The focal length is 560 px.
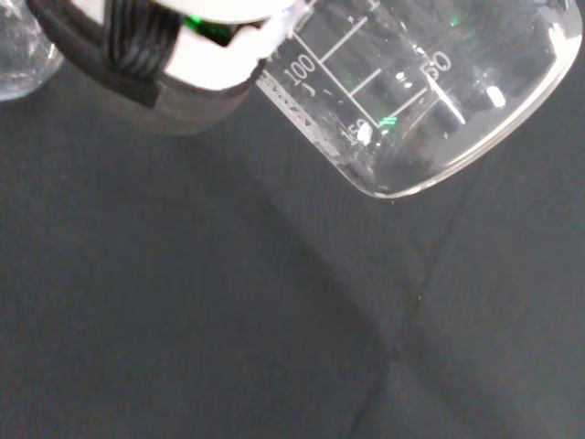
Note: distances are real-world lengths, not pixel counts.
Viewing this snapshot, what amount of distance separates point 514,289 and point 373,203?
15.6 centimetres

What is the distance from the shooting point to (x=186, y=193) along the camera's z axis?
25.8cm

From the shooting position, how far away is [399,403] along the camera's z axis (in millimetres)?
322

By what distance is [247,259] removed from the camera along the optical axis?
27.3 centimetres

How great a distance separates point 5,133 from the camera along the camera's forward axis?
21.4cm

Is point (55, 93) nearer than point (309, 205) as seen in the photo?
Yes

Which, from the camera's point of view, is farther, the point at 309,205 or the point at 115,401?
the point at 309,205

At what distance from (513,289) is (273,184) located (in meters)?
0.228

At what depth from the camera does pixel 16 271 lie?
0.208 meters

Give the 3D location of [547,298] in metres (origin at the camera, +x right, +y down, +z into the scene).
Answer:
(0.202, 0.063, 0.451)

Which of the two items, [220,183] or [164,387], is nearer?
[164,387]

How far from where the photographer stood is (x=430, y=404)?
0.339 metres

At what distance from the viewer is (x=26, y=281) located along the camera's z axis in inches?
8.26

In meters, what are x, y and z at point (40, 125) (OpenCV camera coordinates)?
(-0.100, -0.037, 0.223)

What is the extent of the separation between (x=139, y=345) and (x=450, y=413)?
210 millimetres

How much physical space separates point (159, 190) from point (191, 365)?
0.257 ft

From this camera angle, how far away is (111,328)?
226 millimetres
